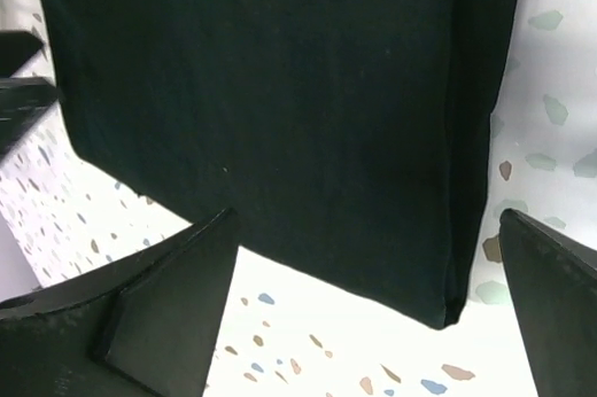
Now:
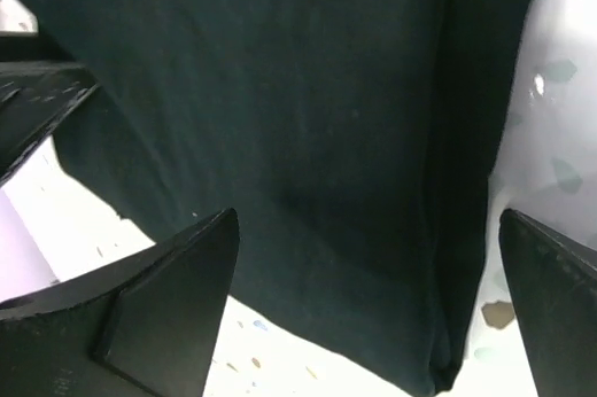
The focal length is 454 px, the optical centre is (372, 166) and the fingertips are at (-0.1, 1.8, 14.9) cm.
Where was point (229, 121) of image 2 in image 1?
[266, 78]
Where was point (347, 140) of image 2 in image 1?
[378, 80]
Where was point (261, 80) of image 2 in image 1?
[296, 38]
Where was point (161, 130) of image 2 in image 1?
[191, 96]
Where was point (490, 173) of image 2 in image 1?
[492, 114]
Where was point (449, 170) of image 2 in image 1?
[460, 108]
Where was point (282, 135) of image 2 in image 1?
[317, 84]
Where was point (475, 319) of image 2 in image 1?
[477, 255]
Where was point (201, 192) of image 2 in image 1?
[231, 148]
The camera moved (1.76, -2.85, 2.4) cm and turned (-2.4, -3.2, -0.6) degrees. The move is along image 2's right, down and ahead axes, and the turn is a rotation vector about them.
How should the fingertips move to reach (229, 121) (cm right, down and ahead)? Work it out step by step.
Match in image 1: (266, 78)
Lens distortion: small
Corrected for the turn = (266, 78) rotated by (2.4, 3.2, 0.6) degrees = (293, 58)
Disparity in x = 293 − 229 = 64 px
Pixels from centre = 293 − 372 = -79 px
Depth = (focal length × move right − pixels from centre × move ahead) ÷ disparity = (454 × 1.76 − (-79) × 2.4) ÷ 64 = (799.04 − (-189.6)) ÷ 64 = 988.64 ÷ 64 = 15.4 cm
Right of the camera = (x − centre x) × depth ÷ focal length = (229 − 372) × 15.4 ÷ 454 = -4.9 cm
Down from the camera = (y − centre y) × depth ÷ focal length = (121 − 166) × 15.4 ÷ 454 = -1.5 cm
Offset = (right, down, depth) − fingertips = (-4.9, -1.5, 15.4) − (-0.1, 1.8, 14.9) = (-4.8, -3.3, 0.5) cm
If I closed now, would that point be between the fingertips? no
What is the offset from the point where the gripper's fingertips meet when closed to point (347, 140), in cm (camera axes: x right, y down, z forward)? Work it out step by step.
Match in image 1: (378, 80)
Lens distortion: small
Corrected for the turn = (378, 80) rotated by (2.4, 3.2, 0.6) degrees = (405, 60)
Disparity in y = 60 − 140 = -80 px
Pixels from centre = 60 − 166 = -106 px
Depth = (focal length × move down − pixels from centre × move ahead) ÷ disparity = (454 × (-2.85) − (-106) × 2.4) ÷ (-80) = (-1293.9 − (-254.4)) ÷ (-80) = -1039.5 ÷ (-80) = 13.0 cm
Right of the camera = (x − centre x) × depth ÷ focal length = (347 − 372) × 13.0 ÷ 454 = -0.7 cm
Down from the camera = (y − centre y) × depth ÷ focal length = (140 − 166) × 13.0 ÷ 454 = -0.7 cm
Offset = (right, down, depth) − fingertips = (-0.7, -0.7, 13.0) − (-0.1, 1.8, 14.9) = (-0.6, -2.5, -1.9) cm
If I closed now, would that point be between the fingertips? no
